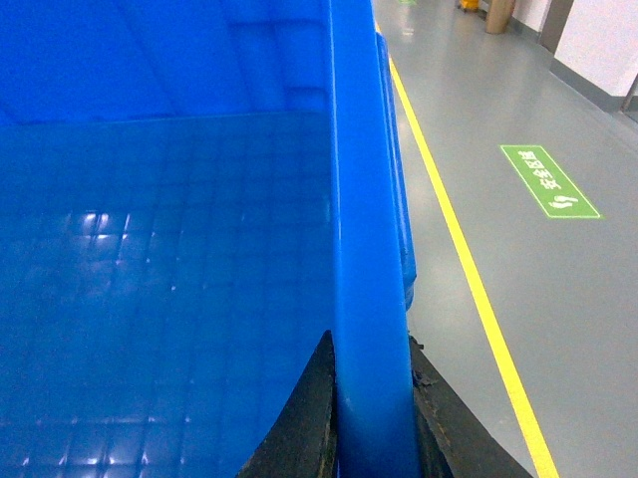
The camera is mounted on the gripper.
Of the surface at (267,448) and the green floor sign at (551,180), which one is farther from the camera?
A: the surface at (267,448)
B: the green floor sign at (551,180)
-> B: the green floor sign at (551,180)
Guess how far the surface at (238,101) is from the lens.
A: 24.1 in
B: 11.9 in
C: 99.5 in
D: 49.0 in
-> B: 11.9 in
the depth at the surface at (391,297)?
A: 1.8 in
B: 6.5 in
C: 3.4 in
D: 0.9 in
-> C: 3.4 in
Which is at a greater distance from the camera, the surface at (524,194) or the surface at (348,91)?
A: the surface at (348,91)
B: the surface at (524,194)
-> B: the surface at (524,194)
